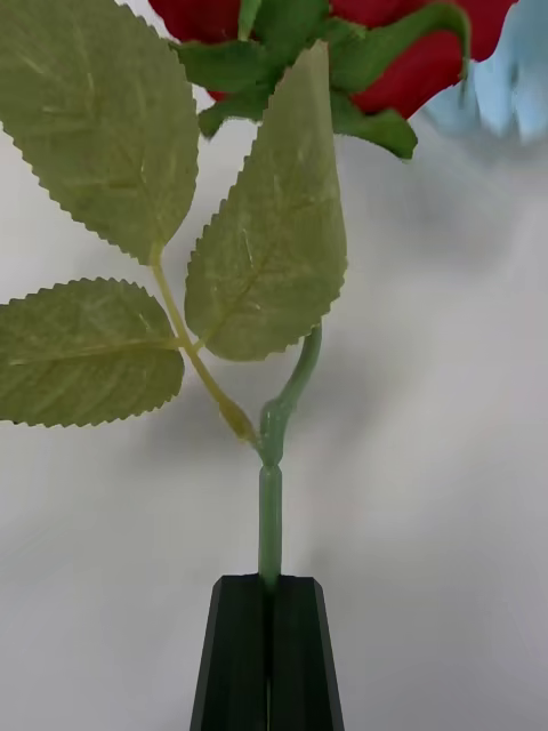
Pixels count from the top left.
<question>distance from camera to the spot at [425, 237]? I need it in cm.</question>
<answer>I'd say 19.0 centimeters.</answer>
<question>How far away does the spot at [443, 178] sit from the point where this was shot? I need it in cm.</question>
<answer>I'd estimate 19.7 centimeters.</answer>
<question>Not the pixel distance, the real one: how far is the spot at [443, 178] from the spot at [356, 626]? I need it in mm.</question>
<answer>About 184 millimeters apart.</answer>
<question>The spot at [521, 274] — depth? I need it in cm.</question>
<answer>Its depth is about 18.6 centimeters.</answer>
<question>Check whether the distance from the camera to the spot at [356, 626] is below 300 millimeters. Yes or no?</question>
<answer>Yes</answer>
